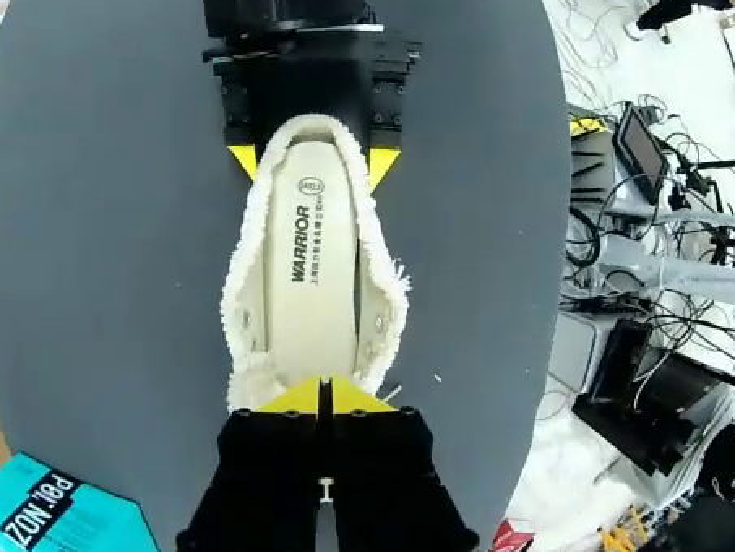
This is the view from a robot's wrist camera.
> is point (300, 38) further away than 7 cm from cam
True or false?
true
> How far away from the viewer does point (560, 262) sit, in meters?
Maybe 0.280 m.
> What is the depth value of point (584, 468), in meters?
Depth: 1.409 m.
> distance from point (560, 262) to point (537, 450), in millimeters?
About 1449 mm.
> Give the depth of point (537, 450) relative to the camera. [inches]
It's roughly 51.1 in from the lens.
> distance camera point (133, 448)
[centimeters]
The camera is 25.9 cm from point (133, 448).
